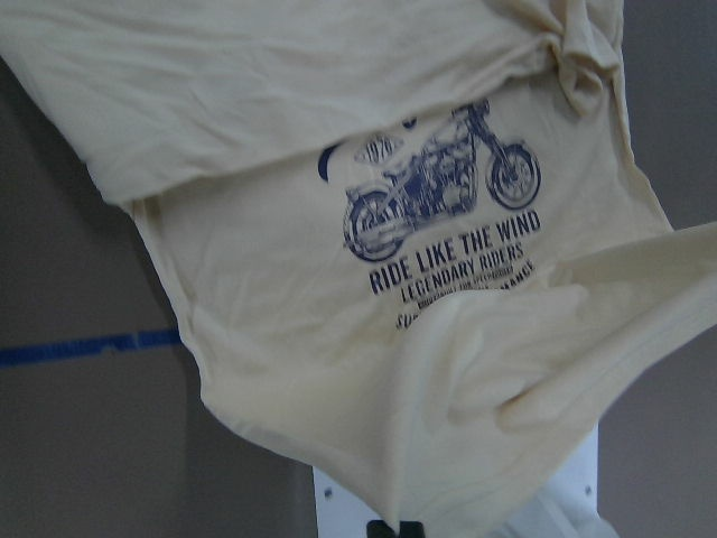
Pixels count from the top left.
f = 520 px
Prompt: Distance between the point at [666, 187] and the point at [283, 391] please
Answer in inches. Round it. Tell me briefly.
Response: Somewhere around 15 in.

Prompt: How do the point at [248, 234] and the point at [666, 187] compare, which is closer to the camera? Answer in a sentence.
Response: The point at [248, 234] is closer.

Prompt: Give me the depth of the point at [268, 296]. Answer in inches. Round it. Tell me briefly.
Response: 13 in or so.

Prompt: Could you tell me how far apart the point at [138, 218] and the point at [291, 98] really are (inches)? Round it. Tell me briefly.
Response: About 5 in.

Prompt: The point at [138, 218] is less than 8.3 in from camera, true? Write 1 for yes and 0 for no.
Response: 0

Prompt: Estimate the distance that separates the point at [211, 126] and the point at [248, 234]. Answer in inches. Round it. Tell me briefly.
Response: 3 in or so.

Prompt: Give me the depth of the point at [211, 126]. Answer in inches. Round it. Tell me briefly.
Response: Looks like 12 in.

